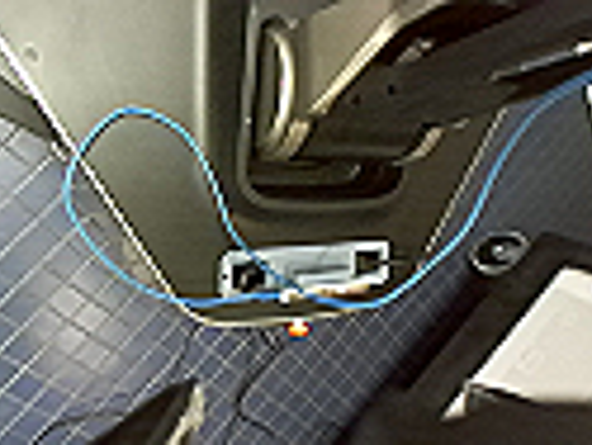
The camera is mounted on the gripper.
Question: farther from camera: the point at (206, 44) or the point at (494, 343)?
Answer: point at (494, 343)

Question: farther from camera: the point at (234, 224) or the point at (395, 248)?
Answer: point at (395, 248)

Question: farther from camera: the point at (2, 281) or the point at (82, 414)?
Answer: point at (82, 414)

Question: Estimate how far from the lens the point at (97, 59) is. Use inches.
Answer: 13.5

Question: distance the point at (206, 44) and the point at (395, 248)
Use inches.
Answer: 12.8

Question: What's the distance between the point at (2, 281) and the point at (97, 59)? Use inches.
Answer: 17.6

